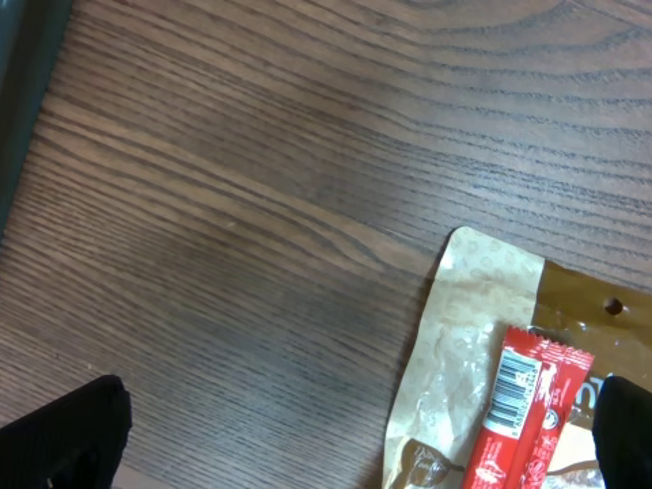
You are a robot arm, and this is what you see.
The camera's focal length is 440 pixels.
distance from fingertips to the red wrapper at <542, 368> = 4.2 in.
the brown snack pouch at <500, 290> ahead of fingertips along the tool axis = 3.7 in.
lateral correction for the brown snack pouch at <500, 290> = 2.5 in to the right.
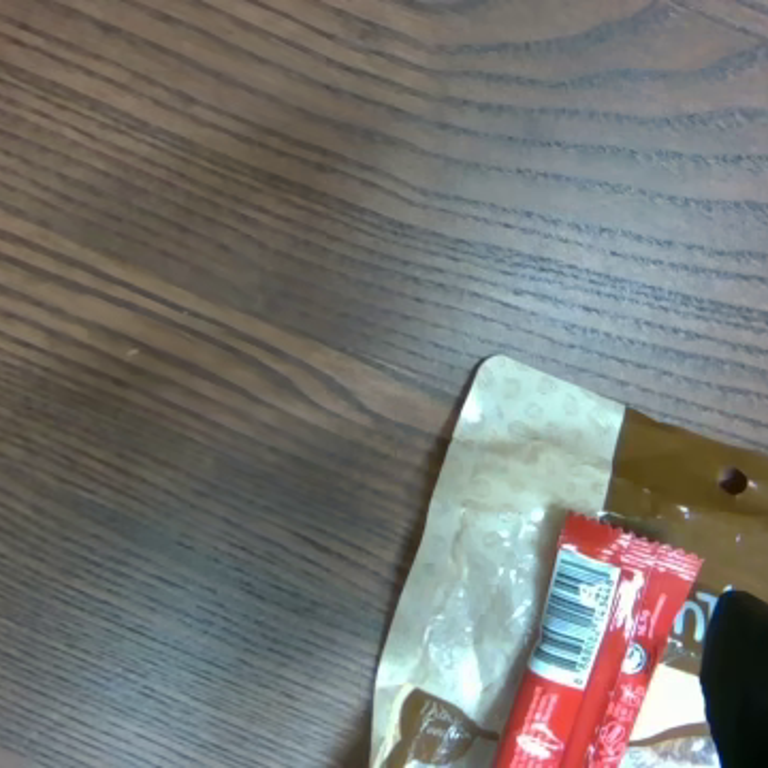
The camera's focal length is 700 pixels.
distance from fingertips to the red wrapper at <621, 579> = 4.2 in.
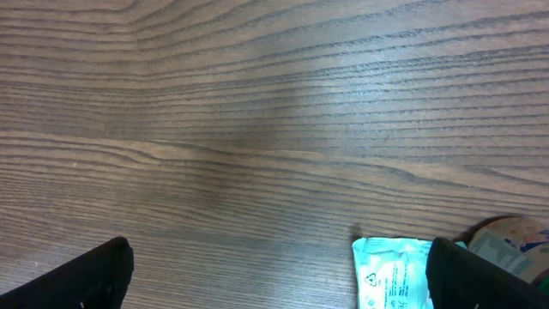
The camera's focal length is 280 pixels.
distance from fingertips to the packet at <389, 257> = 5.6 in.
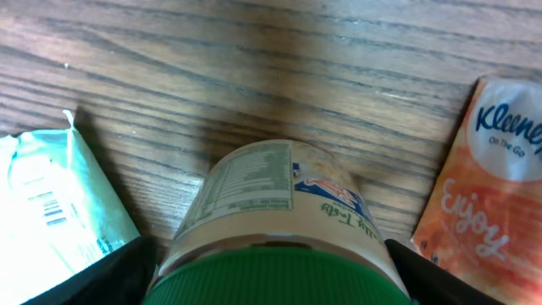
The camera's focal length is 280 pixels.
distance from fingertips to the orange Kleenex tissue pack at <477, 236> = 2.6 in.
